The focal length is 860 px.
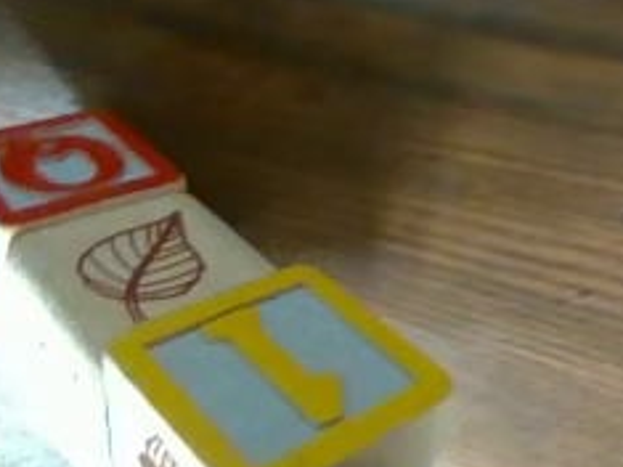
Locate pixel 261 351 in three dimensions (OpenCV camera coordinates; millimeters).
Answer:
(-5, 13, 95)

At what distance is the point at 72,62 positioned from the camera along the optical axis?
0.510ft

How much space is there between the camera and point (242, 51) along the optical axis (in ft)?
0.434

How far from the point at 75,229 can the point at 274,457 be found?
0.165 ft

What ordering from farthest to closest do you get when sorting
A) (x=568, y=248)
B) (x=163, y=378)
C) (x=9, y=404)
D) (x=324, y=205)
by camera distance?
(x=9, y=404) → (x=324, y=205) → (x=568, y=248) → (x=163, y=378)

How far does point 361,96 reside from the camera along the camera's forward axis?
12.3cm

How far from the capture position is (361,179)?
0.425ft

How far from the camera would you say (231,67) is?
5.30 inches

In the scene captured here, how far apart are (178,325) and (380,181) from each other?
0.043 m

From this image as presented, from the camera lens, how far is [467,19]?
0.109 metres

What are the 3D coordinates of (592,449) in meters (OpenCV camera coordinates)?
(0.042, 0.033, 0.126)

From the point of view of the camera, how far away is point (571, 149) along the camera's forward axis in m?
0.108

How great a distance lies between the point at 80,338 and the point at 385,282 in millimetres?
51

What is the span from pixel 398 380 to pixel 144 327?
2.9 cm

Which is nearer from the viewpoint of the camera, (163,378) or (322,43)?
(163,378)

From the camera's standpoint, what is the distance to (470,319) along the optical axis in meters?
0.129

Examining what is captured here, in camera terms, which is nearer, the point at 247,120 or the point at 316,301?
the point at 316,301

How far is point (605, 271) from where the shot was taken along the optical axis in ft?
0.370

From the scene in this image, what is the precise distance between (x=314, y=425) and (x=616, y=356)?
0.052 meters

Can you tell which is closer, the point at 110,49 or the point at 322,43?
the point at 322,43

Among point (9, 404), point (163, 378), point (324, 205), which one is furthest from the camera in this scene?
point (9, 404)

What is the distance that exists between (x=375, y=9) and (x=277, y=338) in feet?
0.157

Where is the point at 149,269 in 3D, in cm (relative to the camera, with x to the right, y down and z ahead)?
(-2.0, 0.5, 11.1)
